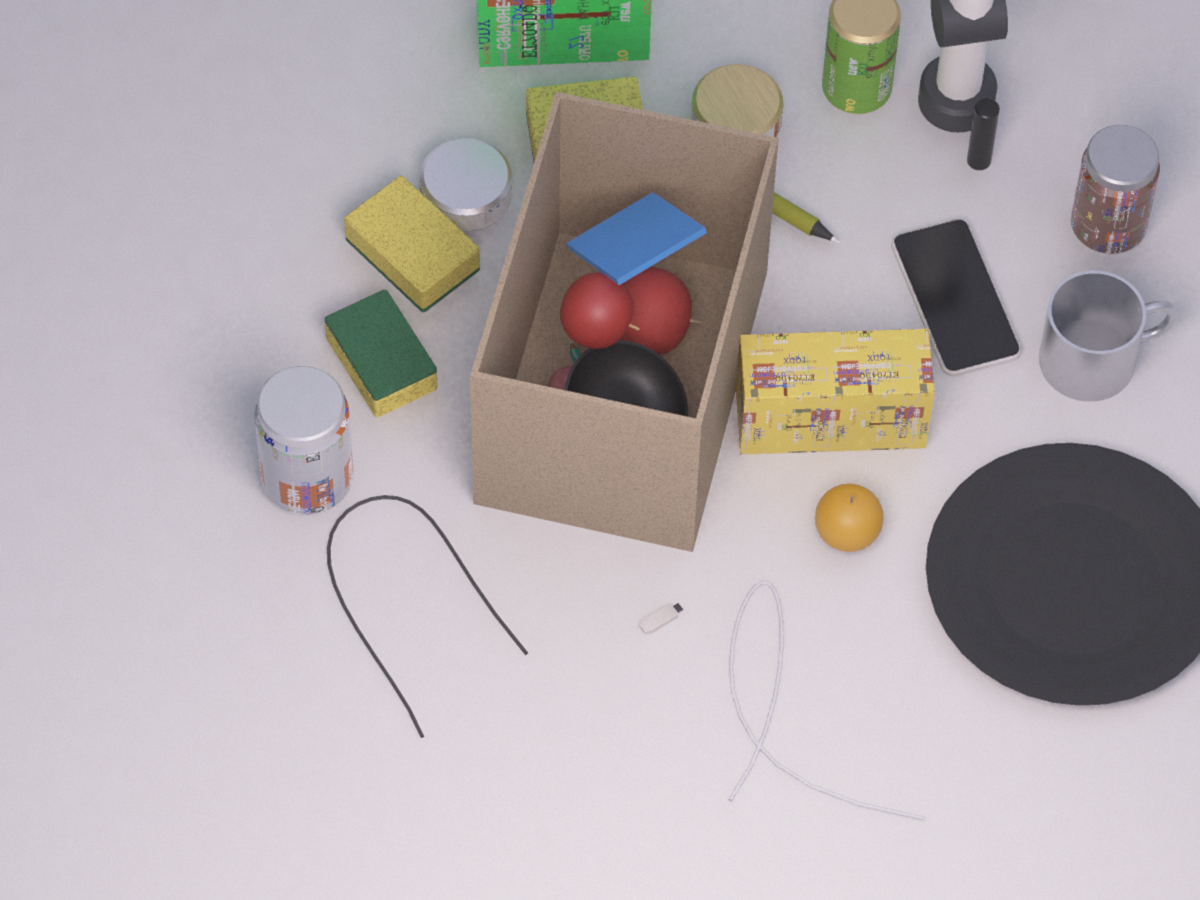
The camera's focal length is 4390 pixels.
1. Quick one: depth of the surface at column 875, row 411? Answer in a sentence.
It's roughly 3.86m from the lens.
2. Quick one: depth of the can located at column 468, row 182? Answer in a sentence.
It's roughly 4.02m from the lens.
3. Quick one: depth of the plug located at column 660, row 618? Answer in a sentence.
It's roughly 3.83m from the lens.
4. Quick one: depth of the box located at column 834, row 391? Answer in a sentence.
It's roughly 3.84m from the lens.
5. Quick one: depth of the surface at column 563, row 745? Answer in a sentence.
It's roughly 3.77m from the lens.
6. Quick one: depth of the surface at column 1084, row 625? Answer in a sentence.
It's roughly 3.83m from the lens.
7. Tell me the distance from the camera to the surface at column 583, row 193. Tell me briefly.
3.97m from the camera.
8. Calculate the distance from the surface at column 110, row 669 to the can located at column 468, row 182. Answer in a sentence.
It comes to 0.57m.
